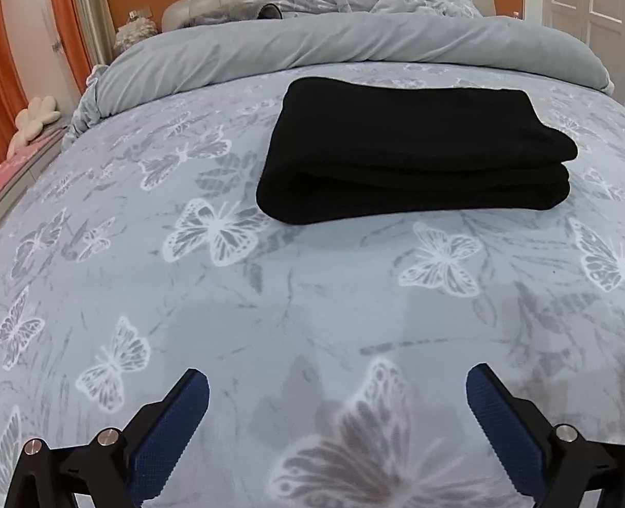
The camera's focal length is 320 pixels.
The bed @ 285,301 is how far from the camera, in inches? 8.4 inches.
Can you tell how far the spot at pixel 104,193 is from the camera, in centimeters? 40.2 centimeters.
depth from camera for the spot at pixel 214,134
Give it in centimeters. 46.1 centimeters.
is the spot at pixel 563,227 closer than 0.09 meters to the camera No.
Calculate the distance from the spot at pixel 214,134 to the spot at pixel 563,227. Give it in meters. 0.479 meters.
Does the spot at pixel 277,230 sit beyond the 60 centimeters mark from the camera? No.
